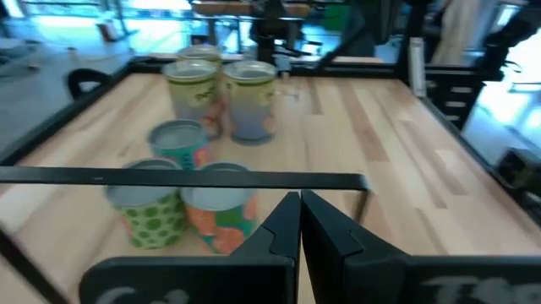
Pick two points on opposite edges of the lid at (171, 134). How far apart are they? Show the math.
True size ≈ 6.1 cm
Edge pixels: (148, 139), (204, 129)
Size in the image = √((204 - 148)² + (139 - 129)²) = 57 px
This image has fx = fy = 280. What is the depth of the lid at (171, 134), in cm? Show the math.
Depth = focal length × true size / size in the image = 280 × 6.1 / 57 = 30.0 cm
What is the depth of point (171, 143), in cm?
30.4
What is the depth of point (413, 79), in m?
0.665
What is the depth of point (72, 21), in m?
3.929
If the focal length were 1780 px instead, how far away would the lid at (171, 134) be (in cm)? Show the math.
Depth = focal length × true size / size in the image = 1780 × 6.1 / 57 = 190.5 cm
